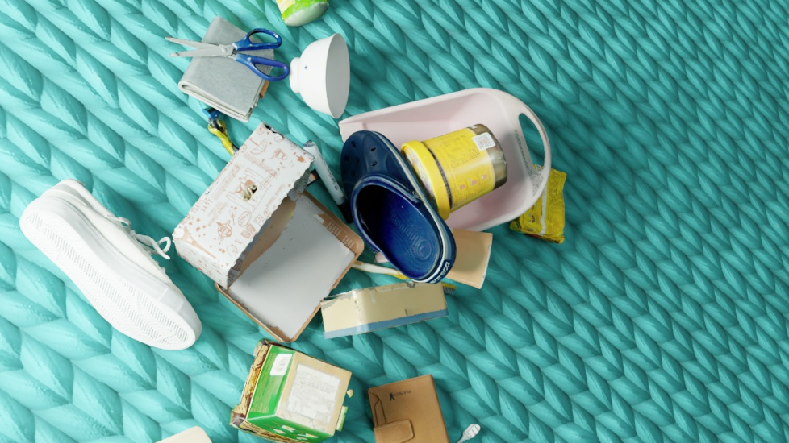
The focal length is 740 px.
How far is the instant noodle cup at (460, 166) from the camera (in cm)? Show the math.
Opposite edges: (422, 184), (496, 139)
Physical size parallel to the image plane ≈ 11.8 cm
Size in the image = sqrt((496 - 422)^2 + (184 - 139)^2) = 87 px
Depth = focal length * physical size / size in the image = 740 * 11.8 / 87 = 100.4 cm
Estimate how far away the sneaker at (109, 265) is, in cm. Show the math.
Opposite edges: (48, 189), (195, 342)
Physical size parallel to the image plane ≈ 24.7 cm
Size in the image = sqrt((195 - 48)^2 + (342 - 189)^2) = 212 px
Depth = focal length * physical size / size in the image = 740 * 24.7 / 212 = 86.2 cm
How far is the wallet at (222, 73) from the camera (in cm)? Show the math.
Opposite edges: (244, 31), (205, 104)
Physical size parallel to the image plane ≈ 11.1 cm
Size in the image = sqrt((244 - 205)^2 + (104 - 31)^2) = 83 px
Depth = focal length * physical size / size in the image = 740 * 11.1 / 83 = 99.0 cm
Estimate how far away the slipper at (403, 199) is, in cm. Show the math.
Opposite edges: (347, 138), (436, 283)
Physical size parallel to the image plane ≈ 22.3 cm
Size in the image = sqrt((436 - 347)^2 + (283 - 138)^2) = 170 px
Depth = focal length * physical size / size in the image = 740 * 22.3 / 170 = 97.1 cm
